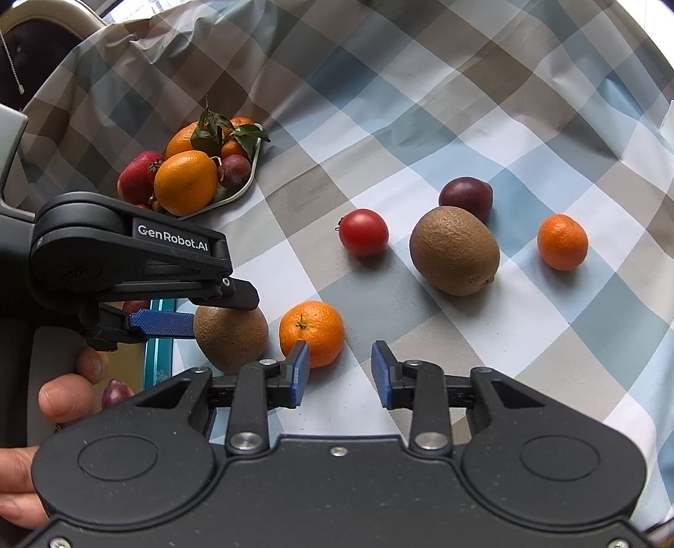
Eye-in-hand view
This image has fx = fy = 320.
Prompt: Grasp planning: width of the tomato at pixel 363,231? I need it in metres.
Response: The real width of the tomato at pixel 363,231 is roughly 0.032 metres.

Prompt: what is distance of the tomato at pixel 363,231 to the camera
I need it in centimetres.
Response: The estimated depth of the tomato at pixel 363,231 from the camera is 20.2 centimetres.

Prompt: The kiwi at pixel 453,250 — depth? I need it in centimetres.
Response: The camera is separated from the kiwi at pixel 453,250 by 15.8 centimetres.

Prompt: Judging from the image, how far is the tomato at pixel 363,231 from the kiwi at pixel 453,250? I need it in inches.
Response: The tomato at pixel 363,231 and the kiwi at pixel 453,250 sit about 2.5 inches from each other.

